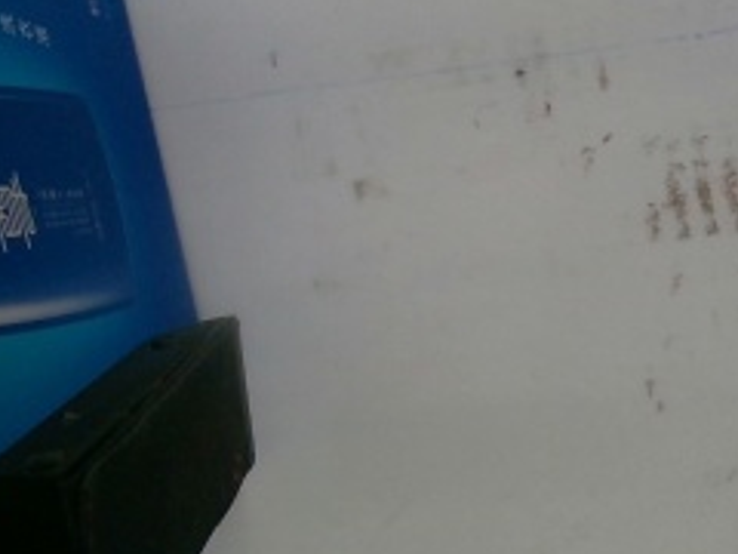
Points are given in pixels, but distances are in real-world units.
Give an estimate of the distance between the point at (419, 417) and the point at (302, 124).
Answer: Approximately 12.8 cm.
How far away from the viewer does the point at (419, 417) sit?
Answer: I'd estimate 28.1 cm.
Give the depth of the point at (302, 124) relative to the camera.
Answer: Roughly 27.0 cm.
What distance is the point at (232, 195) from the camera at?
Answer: 27.9 cm, roughly.
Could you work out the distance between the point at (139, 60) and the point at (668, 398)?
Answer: I'd say 25.1 cm.
